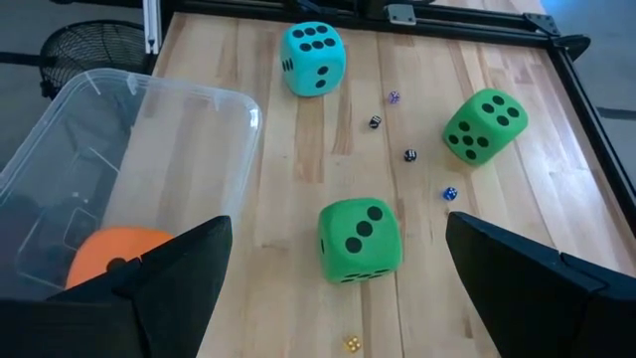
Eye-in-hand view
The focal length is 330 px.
What is the up/down distance the TCP must travel in the tool frame to align with the orange-red die at (117, 256), in centimeters? No need to be exact.
=> Down by 12 centimeters
Which ways, and how much each, should the gripper shift so its fingertips land on the bright green soft die at (360, 239), in centimeters? No need to be exact.
=> Right by 3 centimeters; down by 12 centimeters; forward by 19 centimeters
Left or right: which way must the jaws travel to line up with the orange-red die at (117, 256)?
=> Left
